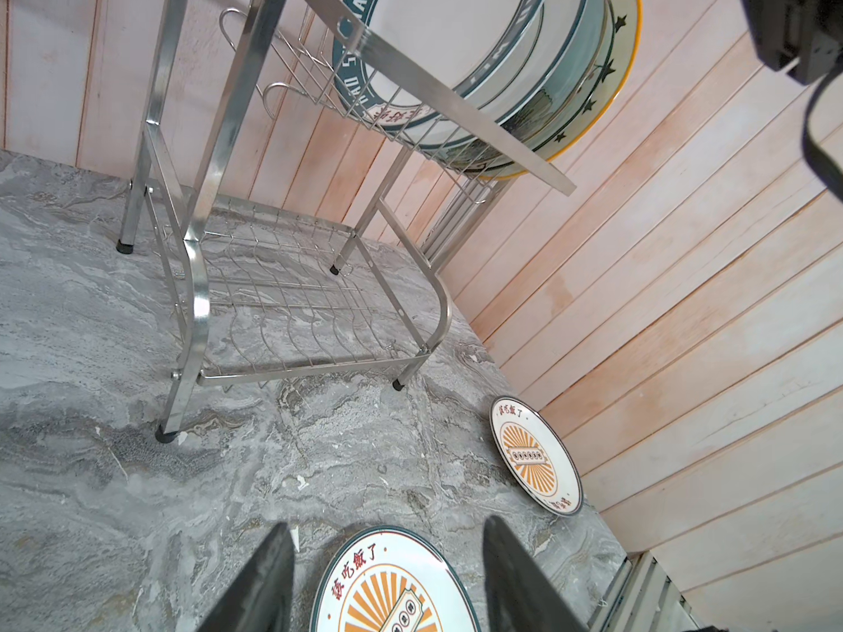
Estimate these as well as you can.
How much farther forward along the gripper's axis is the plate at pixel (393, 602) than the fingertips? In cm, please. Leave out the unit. 13.8
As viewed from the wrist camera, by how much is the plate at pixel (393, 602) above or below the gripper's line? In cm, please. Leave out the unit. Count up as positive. -28.4
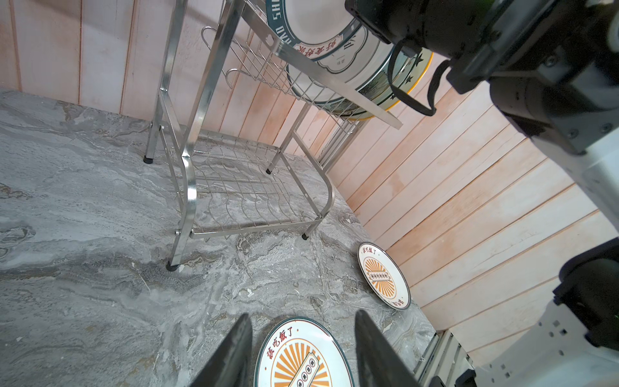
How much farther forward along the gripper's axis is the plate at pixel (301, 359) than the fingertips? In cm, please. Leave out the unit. 14.1
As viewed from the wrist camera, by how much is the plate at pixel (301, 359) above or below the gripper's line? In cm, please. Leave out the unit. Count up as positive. -29.0
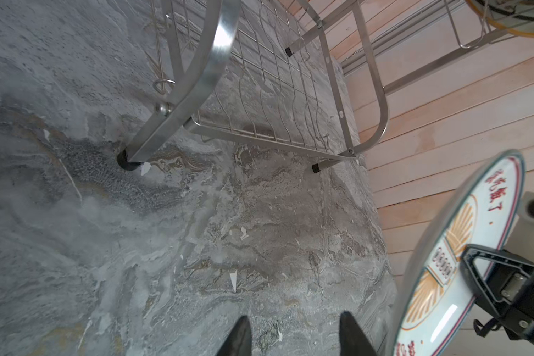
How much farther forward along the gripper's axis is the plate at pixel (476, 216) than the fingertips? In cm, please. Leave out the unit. 10.7
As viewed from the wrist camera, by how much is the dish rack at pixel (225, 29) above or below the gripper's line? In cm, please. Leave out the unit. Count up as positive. +10.0
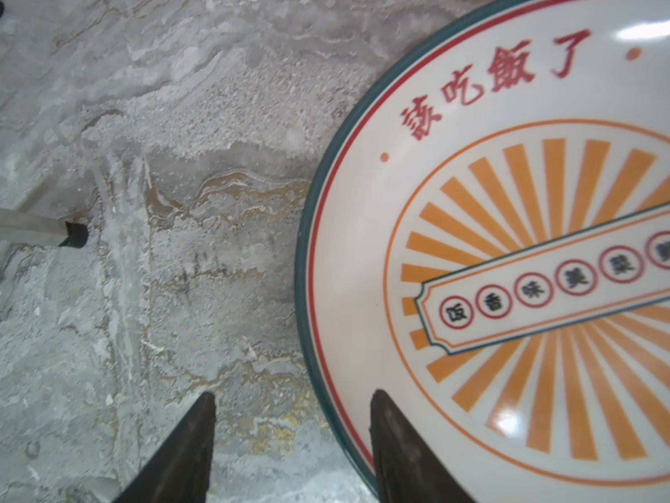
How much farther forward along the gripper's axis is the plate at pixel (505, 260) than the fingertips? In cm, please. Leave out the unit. 4.0
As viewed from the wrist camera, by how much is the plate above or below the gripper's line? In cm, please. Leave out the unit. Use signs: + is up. +3.1
